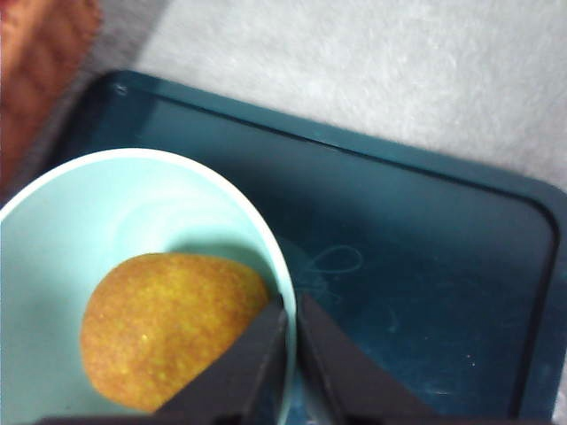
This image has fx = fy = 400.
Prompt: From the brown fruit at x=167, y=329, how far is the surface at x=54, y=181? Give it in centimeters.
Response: 5.4 cm.

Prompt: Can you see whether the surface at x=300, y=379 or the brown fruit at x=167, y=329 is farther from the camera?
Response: The surface at x=300, y=379.

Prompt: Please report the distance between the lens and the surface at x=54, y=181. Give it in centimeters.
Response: 11.5 cm.

